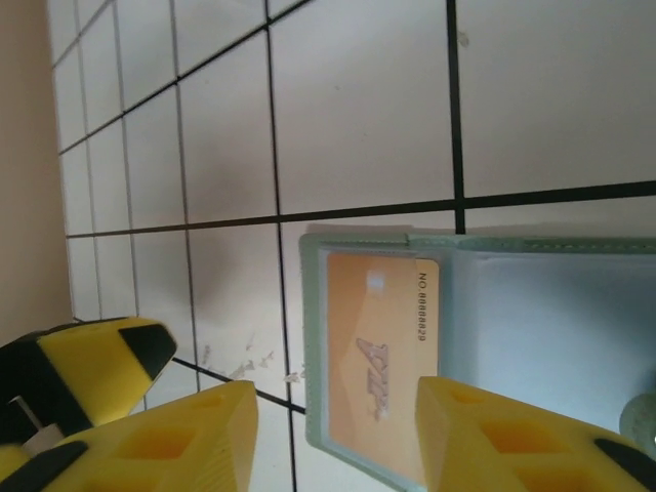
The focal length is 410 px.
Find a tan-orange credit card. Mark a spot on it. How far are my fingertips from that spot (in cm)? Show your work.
Where the fingertips would meet: pixel (336, 399), depth ≈ 9.3 cm
Tan-orange credit card: pixel (383, 301), depth ≈ 15.8 cm
Forward = object depth - fingertip depth = 15.8 - 9.3 = 6.5 cm
Right of the fingertips ≈ 2.0 cm
Down from the fingertips ≈ -1.4 cm
Distance = √(forward² + right² + down²) = √(6.5² + 2.0² + (-1.4)²) = 6.9 cm
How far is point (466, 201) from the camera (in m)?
0.141
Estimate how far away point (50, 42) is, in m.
0.477
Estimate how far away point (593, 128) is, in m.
0.113
